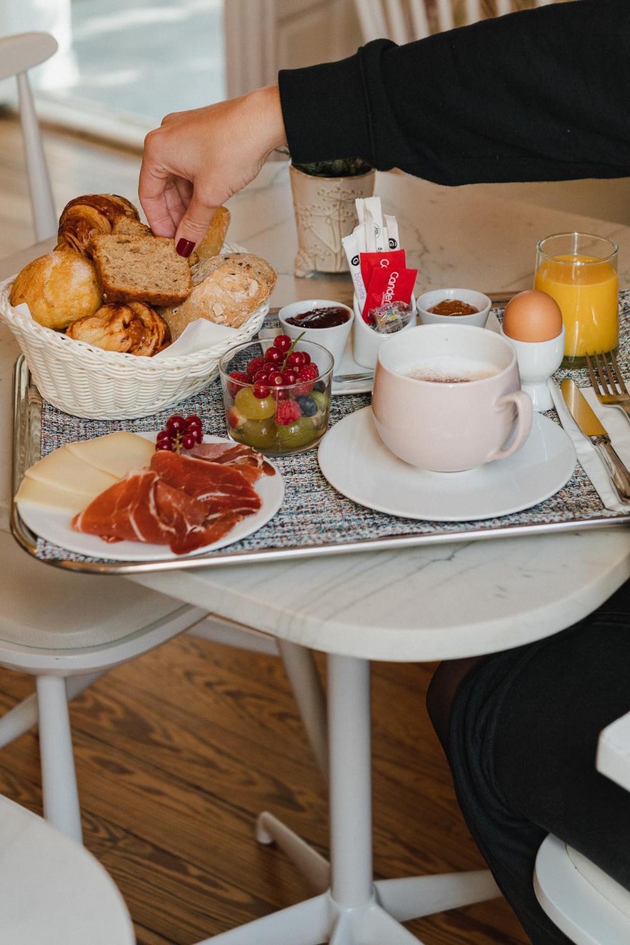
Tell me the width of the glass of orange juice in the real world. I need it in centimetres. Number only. 7.2
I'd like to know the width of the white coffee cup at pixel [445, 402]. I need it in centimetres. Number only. 12.0
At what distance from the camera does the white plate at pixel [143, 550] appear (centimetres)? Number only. 107.7
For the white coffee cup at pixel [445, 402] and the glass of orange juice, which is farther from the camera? glass of orange juice
